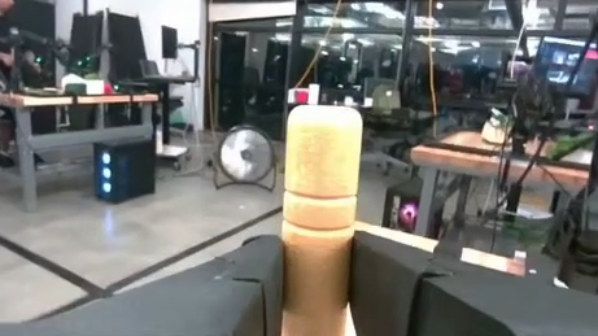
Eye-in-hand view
Prompt: Camera-to-spot at (143,83) range? A rough figure will do. Tell me briefly.
Response: 13 feet.

